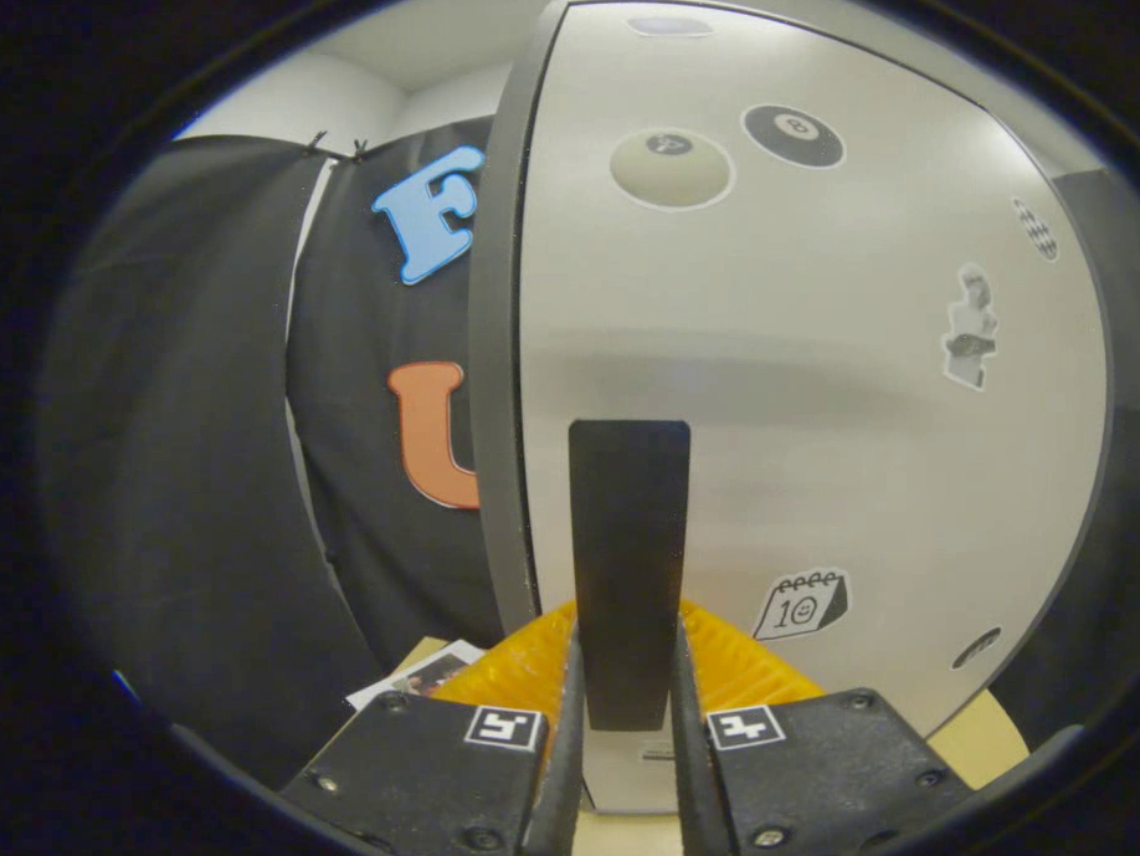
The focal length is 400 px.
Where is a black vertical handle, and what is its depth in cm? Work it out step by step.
Location: (627, 452)
Endpoints: (575, 575), (681, 575)
Size in the image = 681 - 575 = 106 px
Real size: about 3.0 cm
Depth = focal length * real size / size in the image = 400 * 3.0 / 106 = 11.3 cm
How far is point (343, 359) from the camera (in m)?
0.64
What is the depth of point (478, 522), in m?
0.69
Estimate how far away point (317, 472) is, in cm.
67.1
